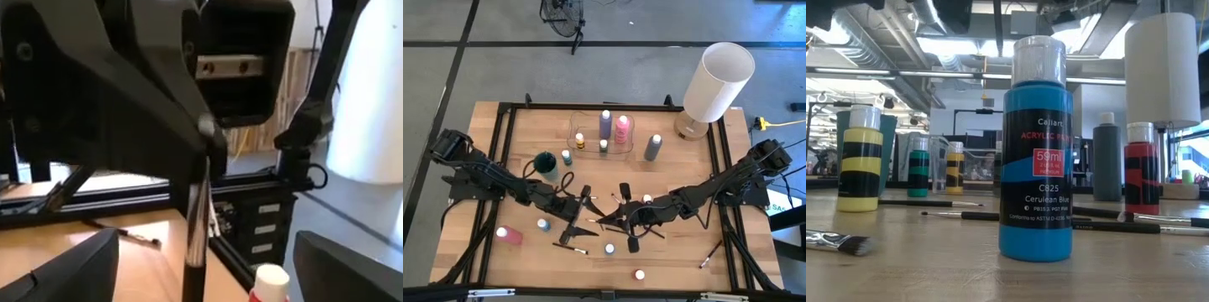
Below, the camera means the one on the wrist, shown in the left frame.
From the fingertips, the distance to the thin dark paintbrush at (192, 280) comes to 1.3 centimeters.
